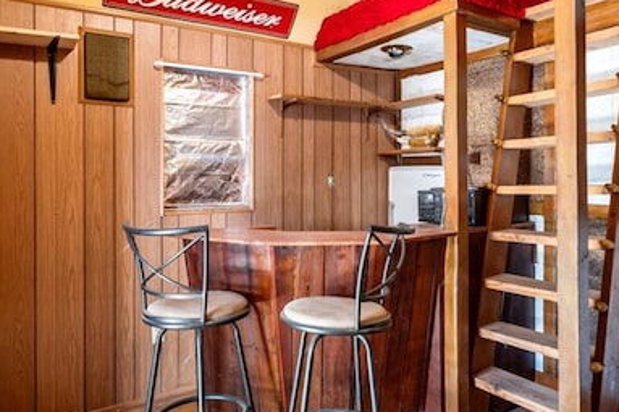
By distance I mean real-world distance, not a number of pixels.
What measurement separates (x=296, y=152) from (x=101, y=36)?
1335 mm

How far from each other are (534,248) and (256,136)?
5.83 ft

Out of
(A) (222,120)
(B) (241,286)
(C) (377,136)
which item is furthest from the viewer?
(C) (377,136)

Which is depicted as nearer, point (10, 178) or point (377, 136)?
point (10, 178)

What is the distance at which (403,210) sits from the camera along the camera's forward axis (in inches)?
148

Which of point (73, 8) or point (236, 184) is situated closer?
point (73, 8)

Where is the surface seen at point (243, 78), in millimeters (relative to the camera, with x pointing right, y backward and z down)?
(-409, -3214, -802)

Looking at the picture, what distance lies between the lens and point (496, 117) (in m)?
3.06

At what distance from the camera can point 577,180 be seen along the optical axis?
1.91 meters

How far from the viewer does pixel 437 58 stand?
11.1 ft

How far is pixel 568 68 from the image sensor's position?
191 centimetres

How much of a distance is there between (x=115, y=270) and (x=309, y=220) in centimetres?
126

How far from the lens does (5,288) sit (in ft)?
8.35

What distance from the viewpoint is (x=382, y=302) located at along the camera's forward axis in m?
2.35

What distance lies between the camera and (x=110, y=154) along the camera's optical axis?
278 centimetres

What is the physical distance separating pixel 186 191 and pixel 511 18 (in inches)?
79.5

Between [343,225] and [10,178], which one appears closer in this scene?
[10,178]

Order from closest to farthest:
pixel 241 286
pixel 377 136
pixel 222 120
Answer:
pixel 241 286, pixel 222 120, pixel 377 136

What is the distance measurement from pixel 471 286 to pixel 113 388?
1957 millimetres

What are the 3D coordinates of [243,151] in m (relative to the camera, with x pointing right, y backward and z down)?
(-0.41, -3.26, -0.35)

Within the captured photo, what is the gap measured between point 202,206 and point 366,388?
4.64 feet

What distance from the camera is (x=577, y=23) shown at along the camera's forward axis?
6.22 feet

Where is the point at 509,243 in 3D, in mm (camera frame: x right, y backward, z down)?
(1047, -2645, 192)
